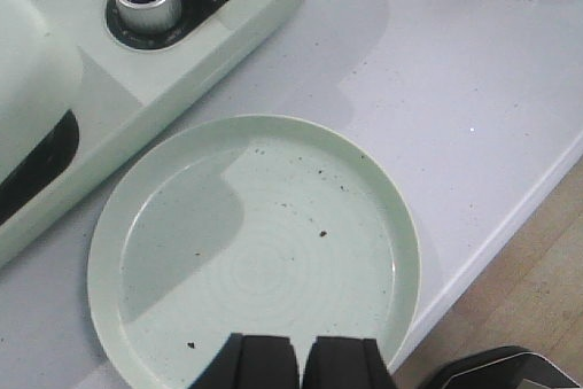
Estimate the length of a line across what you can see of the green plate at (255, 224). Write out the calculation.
Physical size ≈ 18.4 cm
Edge pixels: (89, 285), (411, 219)
Size in pixels = √((411 - 89)² + (285 - 219)²) = 329 px
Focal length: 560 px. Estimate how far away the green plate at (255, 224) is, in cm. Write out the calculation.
Depth = focal length · physical size / size in pixels = 560 · 18.4 / 329 = 31.3 cm
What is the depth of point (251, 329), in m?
0.318
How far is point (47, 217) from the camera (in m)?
0.300
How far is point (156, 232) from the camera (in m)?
0.332
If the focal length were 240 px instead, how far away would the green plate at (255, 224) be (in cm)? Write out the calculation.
Depth = focal length · physical size / size in pixels = 240 · 18.4 / 329 = 13.4 cm
